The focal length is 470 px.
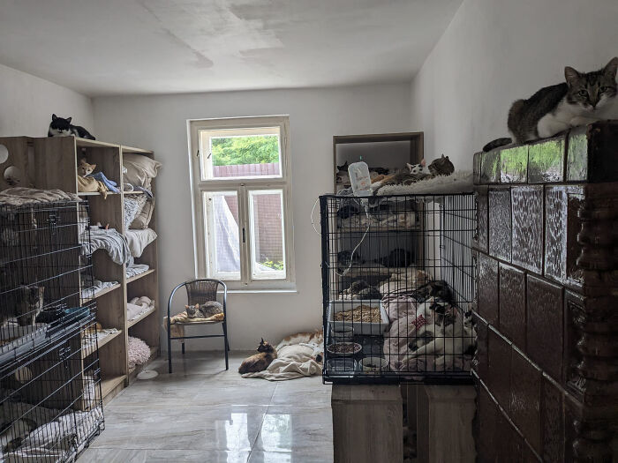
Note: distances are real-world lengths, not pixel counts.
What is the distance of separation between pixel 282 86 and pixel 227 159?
0.90 metres

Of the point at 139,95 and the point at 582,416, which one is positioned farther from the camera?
the point at 139,95

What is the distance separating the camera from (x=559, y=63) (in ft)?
4.64

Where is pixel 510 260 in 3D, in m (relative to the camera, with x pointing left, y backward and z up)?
(-0.50, -1.15, -0.07)

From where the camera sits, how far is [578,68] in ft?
4.27

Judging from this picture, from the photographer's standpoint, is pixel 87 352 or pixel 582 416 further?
pixel 87 352

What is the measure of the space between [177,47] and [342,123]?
1.82m

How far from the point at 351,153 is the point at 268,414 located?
92.7 inches

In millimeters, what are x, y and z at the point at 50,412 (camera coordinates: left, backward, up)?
(1770, -3219, -1241)

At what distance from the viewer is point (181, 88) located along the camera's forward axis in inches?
167

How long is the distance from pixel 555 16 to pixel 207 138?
369 cm

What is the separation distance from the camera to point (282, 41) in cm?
297

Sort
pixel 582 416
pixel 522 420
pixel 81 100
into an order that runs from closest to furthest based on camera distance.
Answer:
pixel 582 416
pixel 522 420
pixel 81 100

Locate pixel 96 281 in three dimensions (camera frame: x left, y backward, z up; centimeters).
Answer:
(166, -367, -39)

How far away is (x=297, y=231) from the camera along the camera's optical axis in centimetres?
456

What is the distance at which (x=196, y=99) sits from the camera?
14.7 ft

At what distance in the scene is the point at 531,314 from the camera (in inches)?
39.9

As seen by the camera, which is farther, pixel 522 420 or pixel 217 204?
pixel 217 204

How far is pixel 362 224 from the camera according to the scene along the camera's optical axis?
3.01 meters

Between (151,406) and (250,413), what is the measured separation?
777 millimetres

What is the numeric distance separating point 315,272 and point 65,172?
2341mm

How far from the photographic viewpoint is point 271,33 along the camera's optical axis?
2.82 m

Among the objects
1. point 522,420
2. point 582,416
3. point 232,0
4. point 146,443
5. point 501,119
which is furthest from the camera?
point 146,443
